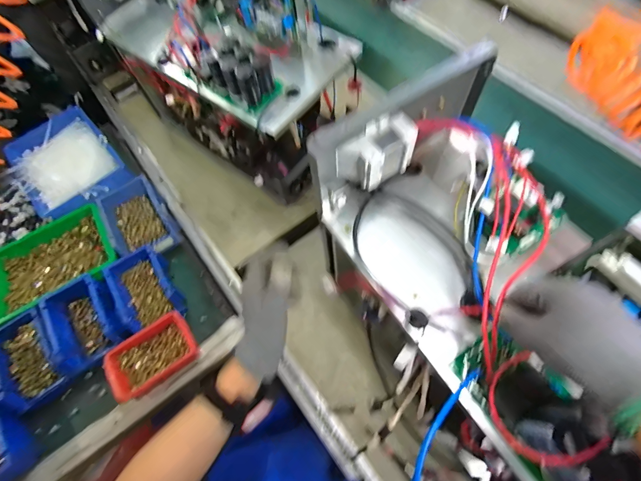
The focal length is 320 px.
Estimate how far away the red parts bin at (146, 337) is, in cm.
60.8
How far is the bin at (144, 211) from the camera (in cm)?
72.1
